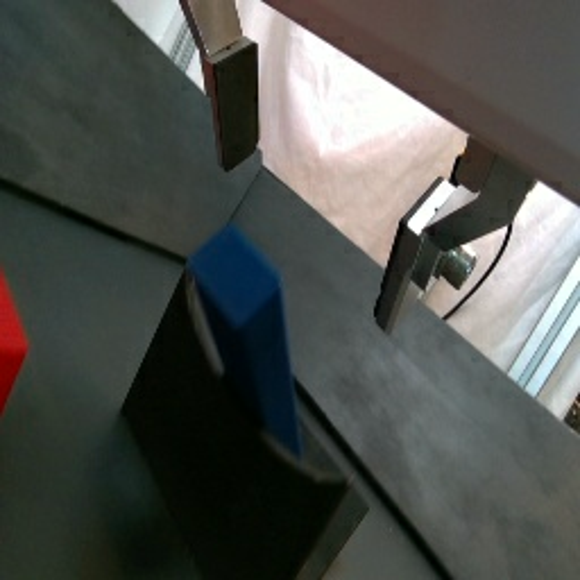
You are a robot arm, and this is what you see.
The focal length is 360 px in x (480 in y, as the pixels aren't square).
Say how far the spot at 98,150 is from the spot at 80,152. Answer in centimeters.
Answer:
Looks like 2.1cm.
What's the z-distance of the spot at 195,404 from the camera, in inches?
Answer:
Maybe 7.0in.
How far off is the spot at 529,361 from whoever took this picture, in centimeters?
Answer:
That's 45.9cm.
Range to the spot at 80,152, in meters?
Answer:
It's about 0.357m away.
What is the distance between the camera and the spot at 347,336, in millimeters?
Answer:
It's 439mm away.
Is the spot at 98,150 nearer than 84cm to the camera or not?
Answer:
Yes.
